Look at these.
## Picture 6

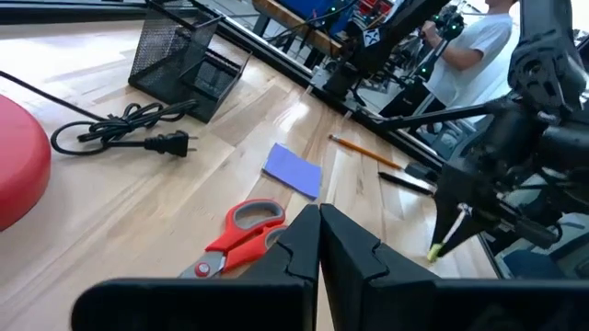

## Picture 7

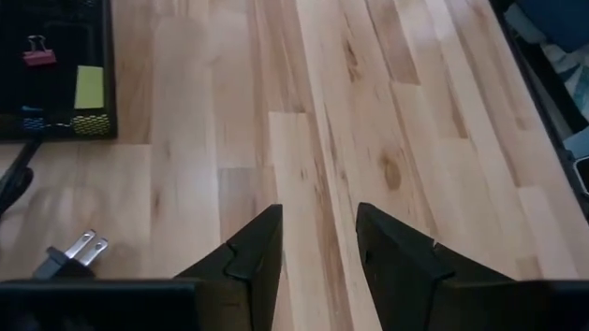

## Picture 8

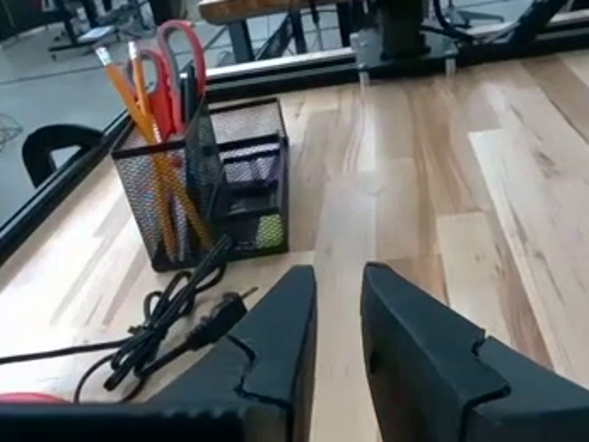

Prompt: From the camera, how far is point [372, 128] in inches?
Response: 22.7 inches.

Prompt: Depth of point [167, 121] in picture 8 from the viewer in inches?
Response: 16.6 inches.

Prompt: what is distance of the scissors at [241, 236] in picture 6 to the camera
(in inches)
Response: 9.9 inches.

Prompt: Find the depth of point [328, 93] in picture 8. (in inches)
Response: 27.8 inches.

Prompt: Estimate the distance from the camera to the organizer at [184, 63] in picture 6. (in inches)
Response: 14.6 inches.

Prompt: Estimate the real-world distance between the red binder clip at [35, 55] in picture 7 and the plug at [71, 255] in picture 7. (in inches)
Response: 5.5 inches.

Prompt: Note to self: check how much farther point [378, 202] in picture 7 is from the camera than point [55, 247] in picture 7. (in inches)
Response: 3.2 inches.

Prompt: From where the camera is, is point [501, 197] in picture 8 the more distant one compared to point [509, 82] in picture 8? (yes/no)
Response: No.

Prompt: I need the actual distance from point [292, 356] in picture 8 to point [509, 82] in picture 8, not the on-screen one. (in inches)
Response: 24.6 inches.

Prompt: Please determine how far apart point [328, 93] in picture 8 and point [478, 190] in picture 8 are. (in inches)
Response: 12.8 inches.

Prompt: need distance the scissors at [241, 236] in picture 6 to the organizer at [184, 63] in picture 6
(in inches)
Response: 9.6 inches.

